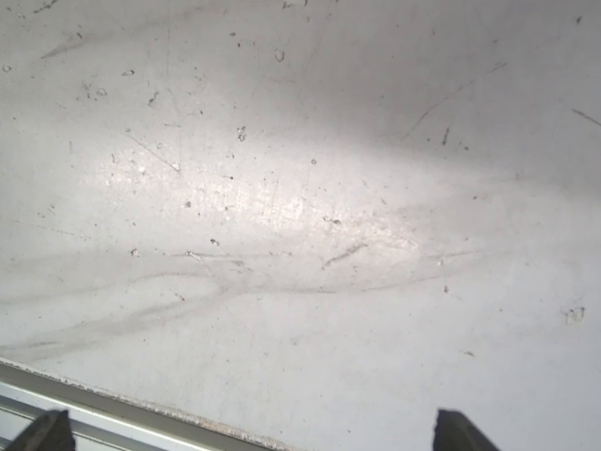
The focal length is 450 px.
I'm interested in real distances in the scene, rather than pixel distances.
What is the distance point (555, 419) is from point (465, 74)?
0.444 feet

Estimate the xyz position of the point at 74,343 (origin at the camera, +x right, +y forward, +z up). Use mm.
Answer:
(-109, 210, -52)

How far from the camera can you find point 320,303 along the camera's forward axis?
7.38 inches

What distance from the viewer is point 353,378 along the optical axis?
0.658ft

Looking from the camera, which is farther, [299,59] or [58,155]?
[58,155]

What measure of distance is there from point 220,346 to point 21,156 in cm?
11.3

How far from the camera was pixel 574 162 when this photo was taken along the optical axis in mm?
156

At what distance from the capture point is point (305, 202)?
0.560 feet

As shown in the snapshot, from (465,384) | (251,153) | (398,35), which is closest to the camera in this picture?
(398,35)

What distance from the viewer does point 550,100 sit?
14.9 cm

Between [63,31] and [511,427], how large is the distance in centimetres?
22.9

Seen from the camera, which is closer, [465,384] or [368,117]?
[368,117]

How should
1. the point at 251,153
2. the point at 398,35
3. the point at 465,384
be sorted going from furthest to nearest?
the point at 465,384, the point at 251,153, the point at 398,35

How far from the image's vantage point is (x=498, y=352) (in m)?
0.188

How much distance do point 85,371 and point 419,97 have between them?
191 millimetres

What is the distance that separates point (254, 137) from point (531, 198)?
0.321 ft

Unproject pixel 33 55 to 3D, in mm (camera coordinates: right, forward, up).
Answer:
(-102, 157, 61)

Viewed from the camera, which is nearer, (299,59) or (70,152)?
(299,59)

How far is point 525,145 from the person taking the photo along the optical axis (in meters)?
0.155

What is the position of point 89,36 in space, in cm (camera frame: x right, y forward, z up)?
(-7.8, 15.2, 6.5)

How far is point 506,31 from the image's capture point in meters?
0.142

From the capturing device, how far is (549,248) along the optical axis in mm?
169

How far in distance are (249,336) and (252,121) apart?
3.47 inches
